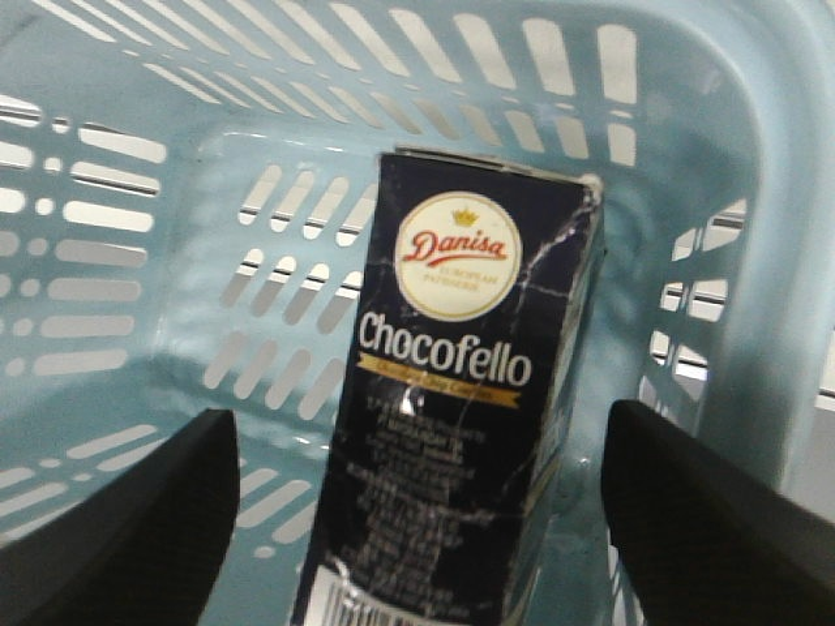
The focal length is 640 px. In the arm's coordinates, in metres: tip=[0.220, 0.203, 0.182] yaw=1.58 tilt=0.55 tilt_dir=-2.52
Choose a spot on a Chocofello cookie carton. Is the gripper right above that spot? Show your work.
Chocofello cookie carton: pixel (458, 390)
Where the gripper would land: (418, 454)
Error right in the image ≈ 0.009 m
Error up in the image ≈ 0.012 m
Image right, in the arm's axes = (cos(yaw), sin(yaw)) = (cos(1.58), sin(1.58)) = (-0.009, 1.000)
Image up, in the arm's axes = (-sin(yaw), cos(yaw)) = (-1.000, -0.009)
Move = error right × image right + error up × image up = 0.009 × (-0.009, 1.000) + 0.012 × (-1.000, -0.009) = (-0.012, 0.009) m
Target = tip + move = (0.220, 0.203) + (-0.012, 0.009) = (0.208, 0.212) m
Length of the move = √((-0.012)² + 0.009²) = 0.015 m
Lined up (within 0.02 m)? 0.015 < 0.02, so yes
